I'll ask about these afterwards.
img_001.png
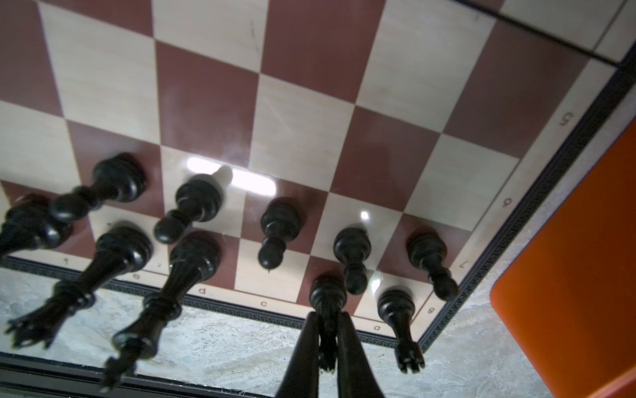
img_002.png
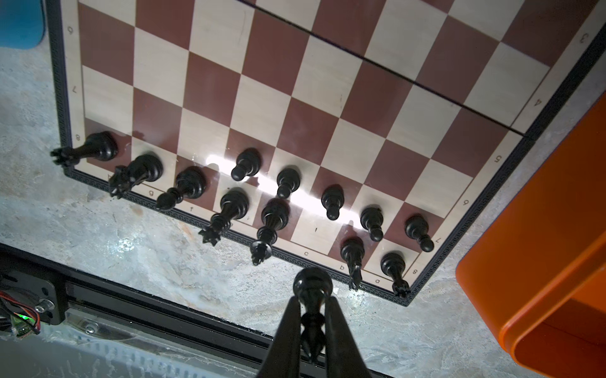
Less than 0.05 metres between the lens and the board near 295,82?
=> no
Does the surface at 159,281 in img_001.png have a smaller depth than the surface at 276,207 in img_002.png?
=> yes
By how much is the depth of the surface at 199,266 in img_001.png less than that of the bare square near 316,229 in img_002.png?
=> 0.067 metres
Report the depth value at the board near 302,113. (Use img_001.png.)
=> 0.074 metres
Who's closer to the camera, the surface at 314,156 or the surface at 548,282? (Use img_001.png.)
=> the surface at 314,156
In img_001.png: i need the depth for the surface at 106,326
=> 0.151 metres
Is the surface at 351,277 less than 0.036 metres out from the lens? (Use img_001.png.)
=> no
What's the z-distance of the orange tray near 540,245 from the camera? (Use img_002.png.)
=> 0.128 metres
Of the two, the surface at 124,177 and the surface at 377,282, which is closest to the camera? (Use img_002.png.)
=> the surface at 124,177
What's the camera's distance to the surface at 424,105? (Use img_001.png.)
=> 0.073 metres
